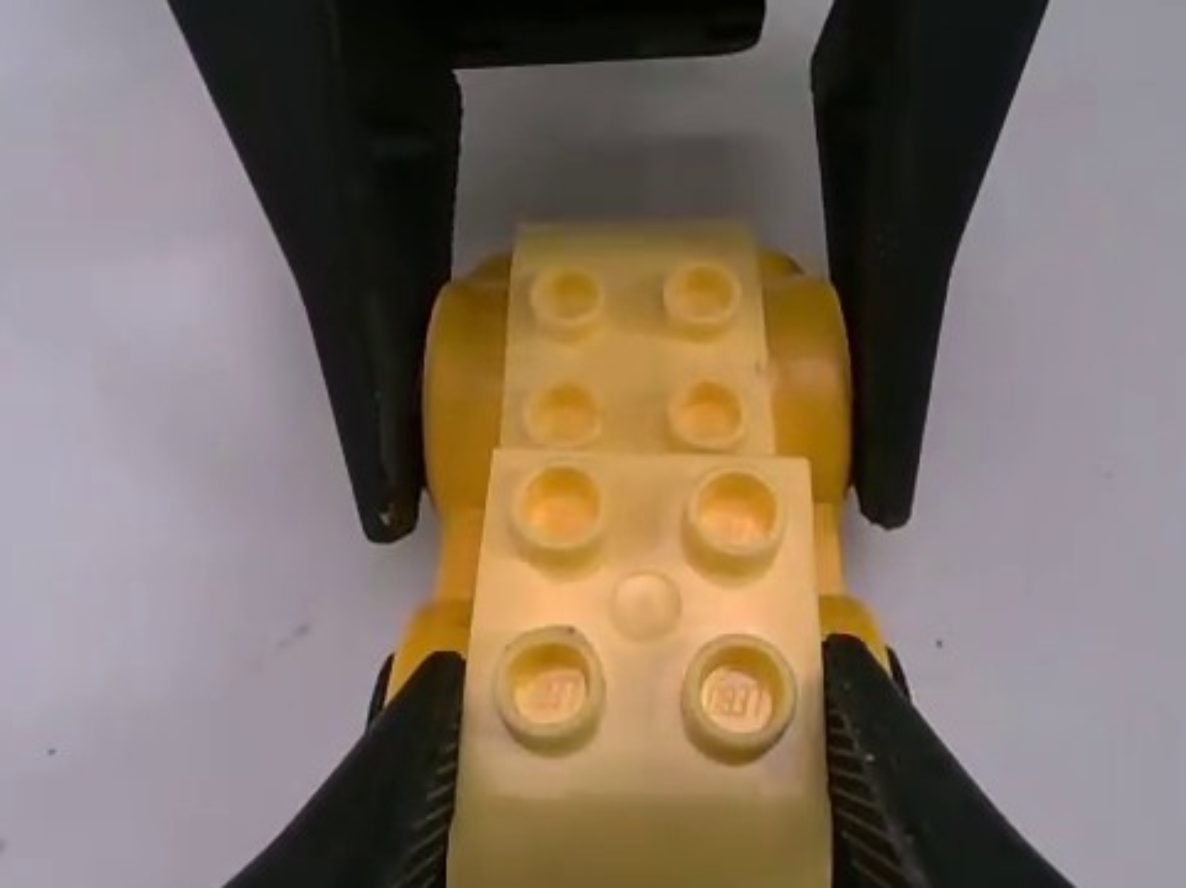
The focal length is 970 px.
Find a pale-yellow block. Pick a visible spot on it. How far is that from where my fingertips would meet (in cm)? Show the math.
Where the fingertips would meet: pixel (630, 704), depth ≈ 9.5 cm
Pale-yellow block: pixel (639, 783), depth ≈ 8.0 cm
Forward = object depth - fingertip depth = 8.0 - 9.5 = -1.5 cm
Right of the fingertips ≈ 0.1 cm
Down from the fingertips ≈ 0.1 cm
Distance = sqrt(forward^2 + right^2 + down^2) = sqrt((-1.5)^2 + 0.1^2 + 0.1^2) = 1.5 cm
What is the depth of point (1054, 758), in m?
0.128
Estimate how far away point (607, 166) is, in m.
0.182
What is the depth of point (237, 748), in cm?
13.0
